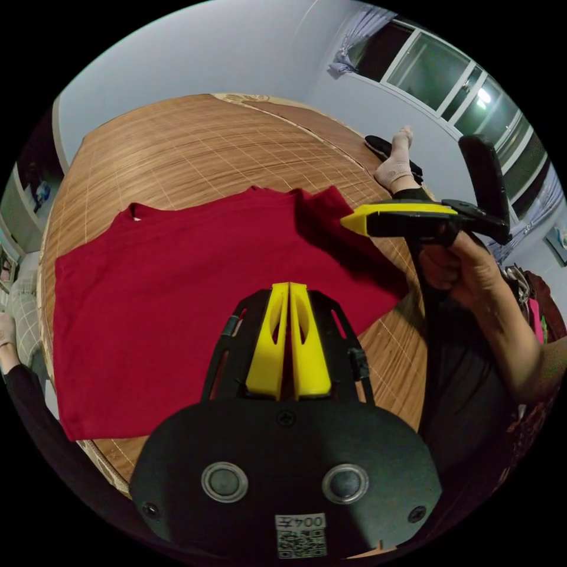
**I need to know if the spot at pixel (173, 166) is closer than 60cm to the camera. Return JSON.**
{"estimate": true}

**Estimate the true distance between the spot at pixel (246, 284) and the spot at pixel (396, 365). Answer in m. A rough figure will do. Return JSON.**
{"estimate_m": 0.33}

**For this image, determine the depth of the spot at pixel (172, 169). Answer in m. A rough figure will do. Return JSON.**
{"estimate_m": 0.30}

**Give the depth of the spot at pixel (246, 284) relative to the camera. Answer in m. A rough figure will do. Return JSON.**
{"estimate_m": 0.24}

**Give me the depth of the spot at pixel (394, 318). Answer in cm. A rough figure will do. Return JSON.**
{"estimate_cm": 32}

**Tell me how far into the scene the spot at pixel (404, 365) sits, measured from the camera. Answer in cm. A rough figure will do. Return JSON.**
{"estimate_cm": 28}

